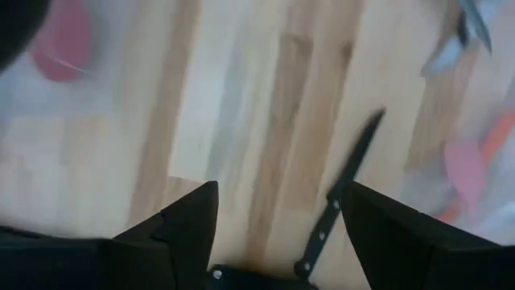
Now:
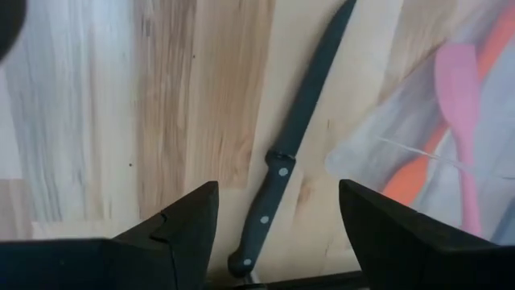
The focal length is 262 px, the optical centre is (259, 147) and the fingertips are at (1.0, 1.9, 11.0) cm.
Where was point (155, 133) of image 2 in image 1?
[268, 172]
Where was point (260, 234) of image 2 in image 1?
[318, 247]
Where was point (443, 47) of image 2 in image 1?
[450, 143]
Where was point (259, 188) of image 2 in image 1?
[321, 215]
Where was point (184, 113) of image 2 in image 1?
[284, 164]
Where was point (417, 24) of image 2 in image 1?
[429, 127]
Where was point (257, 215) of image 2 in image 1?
[317, 232]
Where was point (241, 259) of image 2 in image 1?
[303, 264]
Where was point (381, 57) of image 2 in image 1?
[405, 144]
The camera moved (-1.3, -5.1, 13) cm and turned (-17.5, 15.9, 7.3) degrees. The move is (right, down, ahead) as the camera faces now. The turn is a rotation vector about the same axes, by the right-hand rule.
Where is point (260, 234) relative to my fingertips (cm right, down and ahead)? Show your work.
Same point in image 1: (318, 247)
Lens distortion: small
Without the rotation = (318, 247) rotated by (17.5, -15.9, -7.3) degrees = (249, 158)
Parallax in y = 158 - 234 = -76 px
Pixels from centre = 158 - 147 = 11 px
Depth = (focal length * move down - pixels from centre * move ahead) / parallax = (262 * (-5.1) - 11 * 13) / (-76) = (-1336.2 - 143) / (-76) = -1479.2 / (-76) = 19.5 cm
Right of the camera = (x - centre x) * depth / focal length = (260 - 259) * 19.5 / 262 = 0.1 cm
Down from the camera = (y - centre y) * depth / focal length = (234 - 147) * 19.5 / 262 = 6.5 cm
Offset = (right, down, depth) - fingertips = (0.1, 6.5, 19.5) - (1.0, 1.9, 11.0) = (-0.9, 4.6, 8.5) cm
Between the fingers? no
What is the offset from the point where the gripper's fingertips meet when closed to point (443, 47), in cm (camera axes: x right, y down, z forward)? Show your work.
Same point in image 1: (450, 143)
Lens distortion: small
Without the rotation = (450, 143) rotated by (17.5, -15.9, -7.3) degrees = (356, 48)
Parallax in x = 356 - 443 = -87 px
Pixels from centre = 356 - 259 = 97 px
Depth = (focal length * move right - pixels from centre * move ahead) / parallax = (262 * (-1.3) - 97 * 13) / (-87) = (-340.6 - 1261) / (-87) = -1601.6 / (-87) = 18.4 cm
Right of the camera ~ 13.2 cm
Down from the camera ~ -7.2 cm
Offset = (right, down, depth) - fingertips = (13.2, -7.2, 18.4) - (1.0, 1.9, 11.0) = (12.2, -9.1, 7.4) cm
Between the fingers? no
